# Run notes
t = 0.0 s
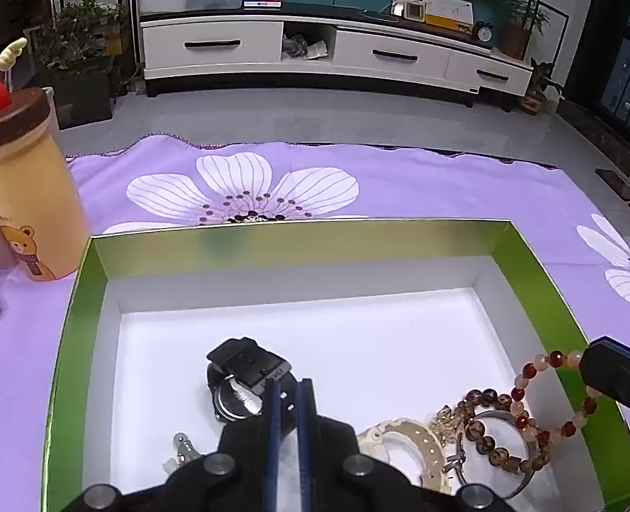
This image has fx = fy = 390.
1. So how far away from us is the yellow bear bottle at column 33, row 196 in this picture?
0.207 m
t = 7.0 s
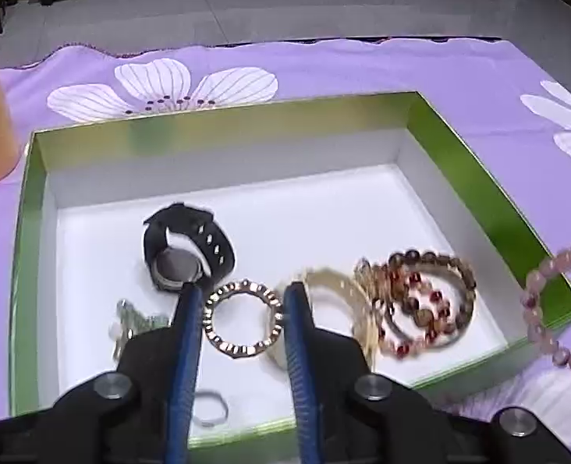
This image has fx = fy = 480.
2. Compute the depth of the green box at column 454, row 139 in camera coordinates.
0.309 m
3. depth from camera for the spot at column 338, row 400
0.084 m
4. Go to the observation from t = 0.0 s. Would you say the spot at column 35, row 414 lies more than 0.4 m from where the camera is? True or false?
false
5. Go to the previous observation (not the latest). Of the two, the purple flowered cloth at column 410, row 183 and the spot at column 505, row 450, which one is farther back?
the purple flowered cloth at column 410, row 183
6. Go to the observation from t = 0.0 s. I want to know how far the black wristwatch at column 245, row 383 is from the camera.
0.154 m
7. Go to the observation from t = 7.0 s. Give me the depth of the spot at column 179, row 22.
1.477 m
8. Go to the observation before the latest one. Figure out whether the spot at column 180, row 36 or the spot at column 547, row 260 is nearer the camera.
the spot at column 547, row 260
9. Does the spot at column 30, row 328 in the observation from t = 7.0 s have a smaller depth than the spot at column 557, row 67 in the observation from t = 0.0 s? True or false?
true
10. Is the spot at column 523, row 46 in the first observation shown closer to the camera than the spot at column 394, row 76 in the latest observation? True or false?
false
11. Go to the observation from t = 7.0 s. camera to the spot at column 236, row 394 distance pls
0.251 m
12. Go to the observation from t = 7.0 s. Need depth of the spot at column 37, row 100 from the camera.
0.403 m
